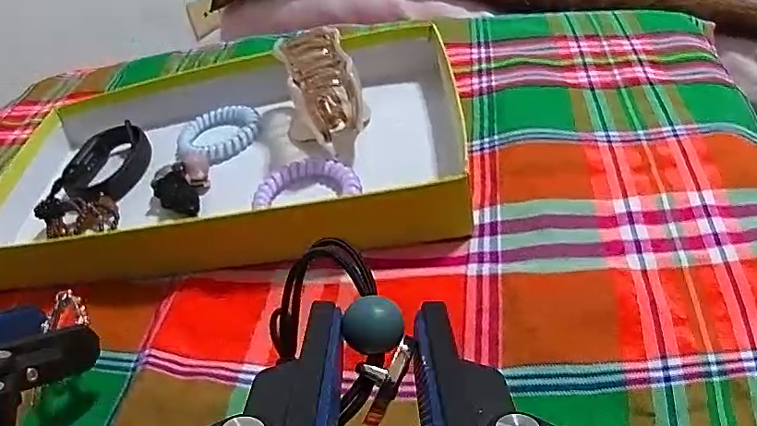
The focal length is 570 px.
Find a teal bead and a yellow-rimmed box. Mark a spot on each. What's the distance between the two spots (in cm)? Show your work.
Teal bead: at (374, 326), depth ≈ 11.8 cm
Yellow-rimmed box: at (410, 155), depth ≈ 29.0 cm
Offset in the image plane ≈ 4.7 cm
Depth offset = 29.0 - 11.8 = 17.2 cm
Total distance = √(offset in the image plane² + depth offset²) = √(4.7² + 17.2²) = 17.8 cm
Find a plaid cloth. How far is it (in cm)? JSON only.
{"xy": [645, 289], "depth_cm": 19.4}
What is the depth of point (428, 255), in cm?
23.9
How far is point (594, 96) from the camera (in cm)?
30.1
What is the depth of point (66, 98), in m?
0.453
